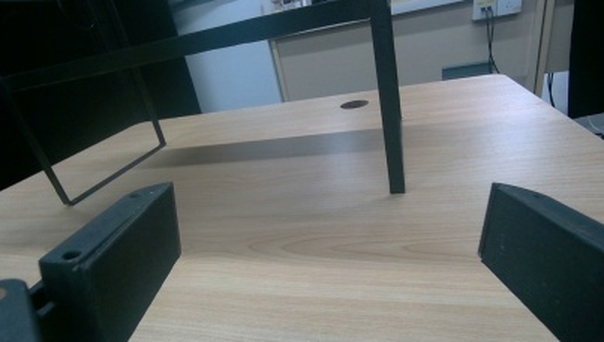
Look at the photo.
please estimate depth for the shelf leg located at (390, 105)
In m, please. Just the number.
0.224
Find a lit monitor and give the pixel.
Not visible.
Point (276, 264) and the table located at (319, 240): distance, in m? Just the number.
0.035
